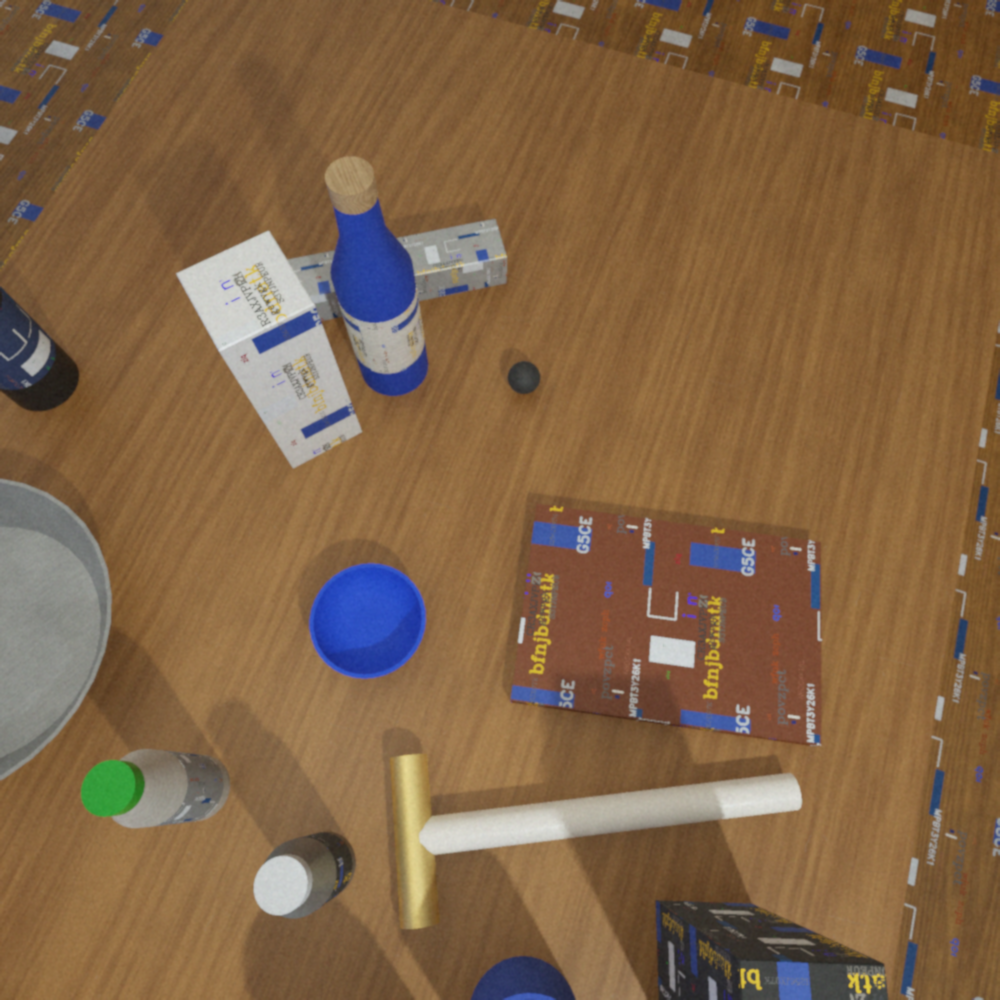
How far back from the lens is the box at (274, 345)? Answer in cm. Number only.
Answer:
50.8
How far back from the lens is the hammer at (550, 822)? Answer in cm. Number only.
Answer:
54.5
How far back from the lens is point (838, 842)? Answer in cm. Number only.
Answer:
56.5
